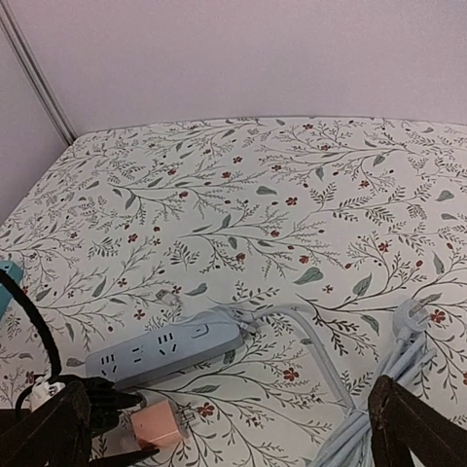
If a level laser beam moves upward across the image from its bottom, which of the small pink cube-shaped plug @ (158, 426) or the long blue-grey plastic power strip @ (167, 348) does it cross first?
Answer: the small pink cube-shaped plug
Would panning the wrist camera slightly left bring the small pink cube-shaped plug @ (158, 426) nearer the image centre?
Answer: yes
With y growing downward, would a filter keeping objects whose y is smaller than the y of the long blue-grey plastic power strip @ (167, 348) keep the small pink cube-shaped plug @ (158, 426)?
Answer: no
